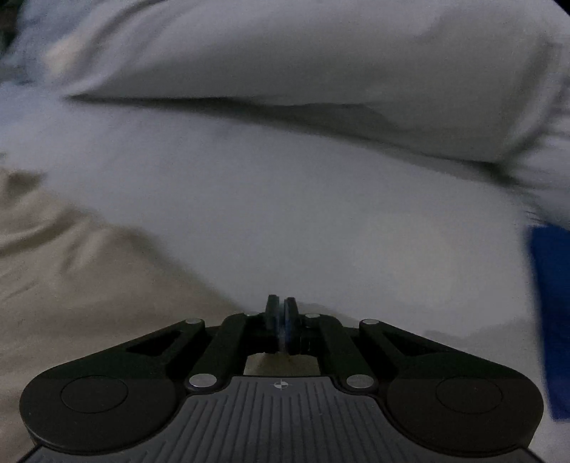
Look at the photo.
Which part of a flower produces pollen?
The anther
What is the depth value of the spot at pixel (103, 89)? Use a full sentence.
In camera coordinates, the spot at pixel (103, 89) has a depth of 239 millimeters.
What depth would a depth sensor at the camera report for the spot at pixel (303, 71)? Use a full sentence.
The distance between the lens and the spot at pixel (303, 71) is 220 millimeters.
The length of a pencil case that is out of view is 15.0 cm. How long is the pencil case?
The pencil case is 15.0 cm long.
Is the spot at pixel (404, 171) nearer than 150 millimeters to the camera or not? (yes/no)
No
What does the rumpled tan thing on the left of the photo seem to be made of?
It seems to be made of soft fabric.
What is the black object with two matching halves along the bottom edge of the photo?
It looks like the gripper that the camera is mounted on.
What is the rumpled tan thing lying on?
A smooth, pale grey surface
